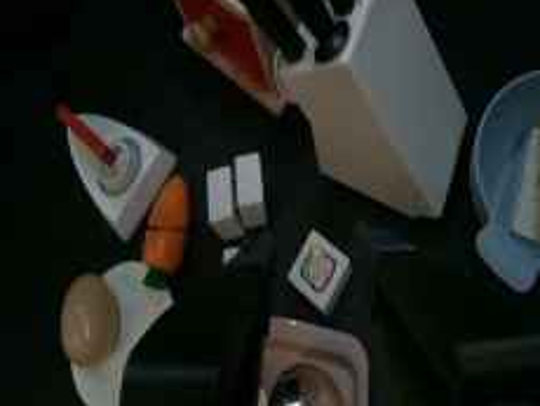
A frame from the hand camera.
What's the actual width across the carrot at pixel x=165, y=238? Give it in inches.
1.4 inches
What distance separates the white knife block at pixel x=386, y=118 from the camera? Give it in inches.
9.7 inches
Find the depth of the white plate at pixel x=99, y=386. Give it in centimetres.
33.2 centimetres
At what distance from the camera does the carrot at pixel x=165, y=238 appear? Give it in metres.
0.333 metres
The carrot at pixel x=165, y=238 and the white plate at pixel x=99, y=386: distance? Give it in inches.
4.6 inches
